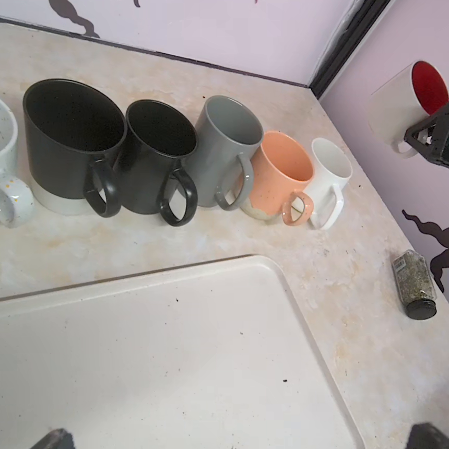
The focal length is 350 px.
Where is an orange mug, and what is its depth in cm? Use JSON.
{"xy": [273, 191], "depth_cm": 46.6}
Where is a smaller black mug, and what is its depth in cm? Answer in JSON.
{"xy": [173, 128], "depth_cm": 41.5}
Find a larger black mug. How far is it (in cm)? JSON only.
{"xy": [75, 123], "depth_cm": 36.4}
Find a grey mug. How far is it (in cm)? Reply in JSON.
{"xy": [228, 165], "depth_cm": 42.3}
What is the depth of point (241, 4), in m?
0.672
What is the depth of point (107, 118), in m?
0.358
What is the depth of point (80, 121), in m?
0.364
